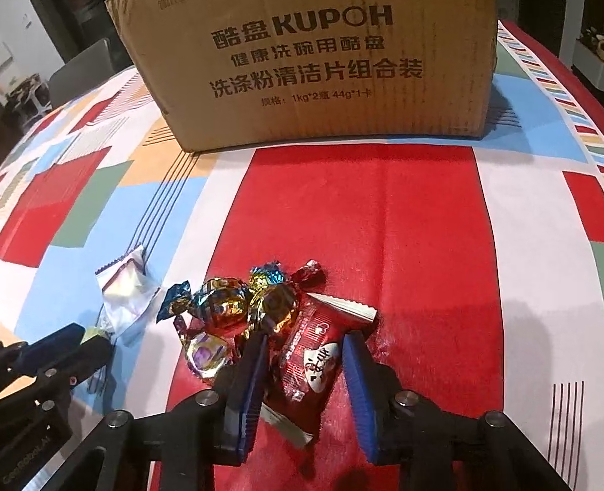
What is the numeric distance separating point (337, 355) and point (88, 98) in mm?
792

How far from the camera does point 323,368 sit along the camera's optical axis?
112mm

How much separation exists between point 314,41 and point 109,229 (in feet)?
0.679

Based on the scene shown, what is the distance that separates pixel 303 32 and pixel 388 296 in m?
0.148

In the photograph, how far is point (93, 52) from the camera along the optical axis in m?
0.587

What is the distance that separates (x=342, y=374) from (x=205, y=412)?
0.230ft

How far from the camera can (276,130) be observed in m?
0.209

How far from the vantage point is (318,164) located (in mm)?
200

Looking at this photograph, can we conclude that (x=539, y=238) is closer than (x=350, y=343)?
No

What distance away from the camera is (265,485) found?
0.334 feet

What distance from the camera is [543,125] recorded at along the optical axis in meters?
0.181

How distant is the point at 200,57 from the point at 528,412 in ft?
0.851

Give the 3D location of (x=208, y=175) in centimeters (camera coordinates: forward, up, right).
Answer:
(22.1, 5.3, -7.0)

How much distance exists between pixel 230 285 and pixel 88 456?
0.103 m

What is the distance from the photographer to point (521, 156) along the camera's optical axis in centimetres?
16.8

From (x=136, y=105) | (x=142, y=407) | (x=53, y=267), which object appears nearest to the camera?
(x=142, y=407)

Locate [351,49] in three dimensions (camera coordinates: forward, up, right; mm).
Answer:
(146, 111, 27)

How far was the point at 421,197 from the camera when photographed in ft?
0.548

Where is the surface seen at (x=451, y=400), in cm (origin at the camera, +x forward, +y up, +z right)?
(10.6, -6.4, 6.3)

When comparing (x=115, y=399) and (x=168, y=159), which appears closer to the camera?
(x=115, y=399)

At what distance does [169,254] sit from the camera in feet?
0.610

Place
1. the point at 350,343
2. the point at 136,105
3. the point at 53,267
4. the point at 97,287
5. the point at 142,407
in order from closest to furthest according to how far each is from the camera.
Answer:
the point at 350,343
the point at 142,407
the point at 97,287
the point at 53,267
the point at 136,105

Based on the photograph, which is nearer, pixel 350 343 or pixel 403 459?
pixel 403 459
